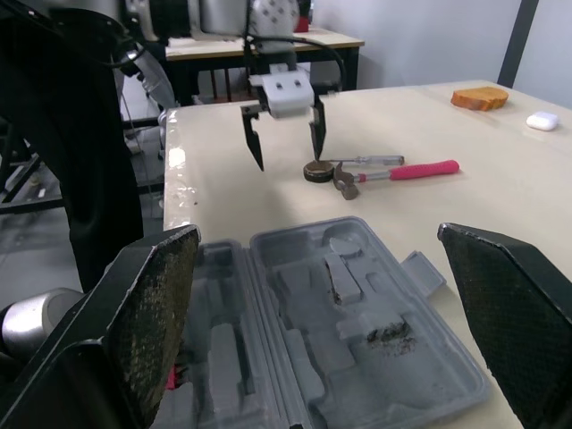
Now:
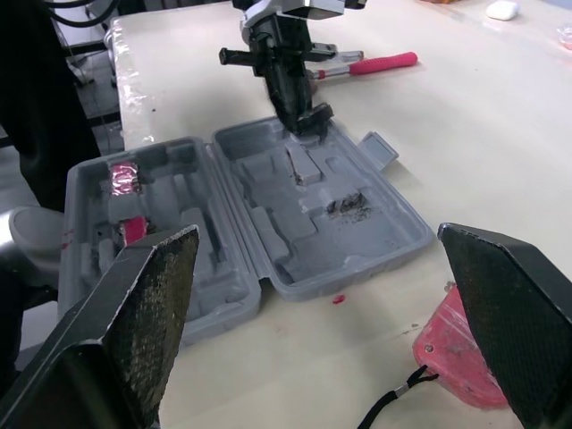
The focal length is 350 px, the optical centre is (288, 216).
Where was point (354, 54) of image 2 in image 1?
[394, 159]
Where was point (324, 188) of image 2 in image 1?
[365, 312]
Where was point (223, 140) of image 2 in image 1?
[261, 245]
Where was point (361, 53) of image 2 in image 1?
[402, 158]
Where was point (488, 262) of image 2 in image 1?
on the gripper
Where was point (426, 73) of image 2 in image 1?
[469, 182]
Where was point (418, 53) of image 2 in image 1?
[459, 161]
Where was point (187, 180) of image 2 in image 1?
[221, 288]
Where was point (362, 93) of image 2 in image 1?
[403, 200]
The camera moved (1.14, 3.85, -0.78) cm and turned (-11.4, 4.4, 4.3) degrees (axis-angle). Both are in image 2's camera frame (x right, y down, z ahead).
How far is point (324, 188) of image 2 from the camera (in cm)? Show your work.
Match in image 1: (365, 312)
Lens distortion: small
Without the rotation = (365, 312) rotated by (11.4, -4.4, -4.3) degrees = (339, 235)
Disparity in y = 235 − 188 = 47 px
Pixels from centre = 235 − 216 = 19 px
Depth = (focal length × move down − pixels from centre × move ahead) / disparity = (350 × 3.85 − 19 × (-0.78)) / 47 = (1347.5 − (-14.82)) / 47 = 1362.32 / 47 = 29.0 cm
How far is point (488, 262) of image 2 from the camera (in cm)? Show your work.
Match in image 1: it moves with the camera, so can't triangulate
Depth ≈ 7.8 cm
